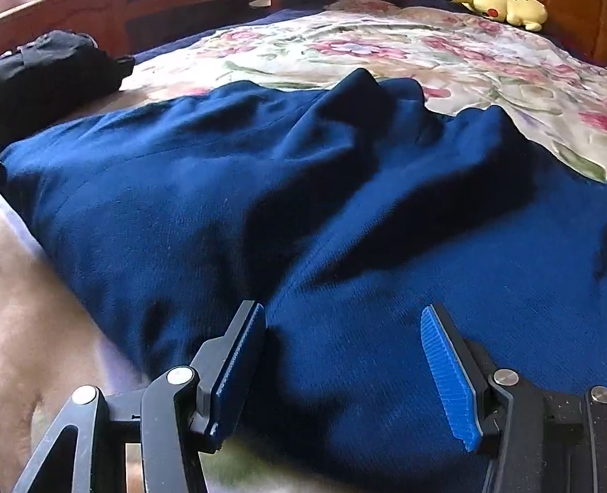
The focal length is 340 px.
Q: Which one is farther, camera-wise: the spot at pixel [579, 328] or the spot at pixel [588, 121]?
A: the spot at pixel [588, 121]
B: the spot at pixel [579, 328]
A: A
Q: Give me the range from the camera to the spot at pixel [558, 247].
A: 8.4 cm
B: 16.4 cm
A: B
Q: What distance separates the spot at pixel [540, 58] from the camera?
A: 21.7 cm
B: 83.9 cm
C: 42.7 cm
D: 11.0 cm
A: B
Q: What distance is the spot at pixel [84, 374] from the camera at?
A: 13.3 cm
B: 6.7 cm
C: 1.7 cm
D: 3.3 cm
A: A
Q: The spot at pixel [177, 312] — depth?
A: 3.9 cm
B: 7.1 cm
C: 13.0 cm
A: C
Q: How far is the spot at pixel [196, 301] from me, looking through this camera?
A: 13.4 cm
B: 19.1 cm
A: A
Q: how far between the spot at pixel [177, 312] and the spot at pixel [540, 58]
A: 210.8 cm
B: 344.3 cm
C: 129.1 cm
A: C
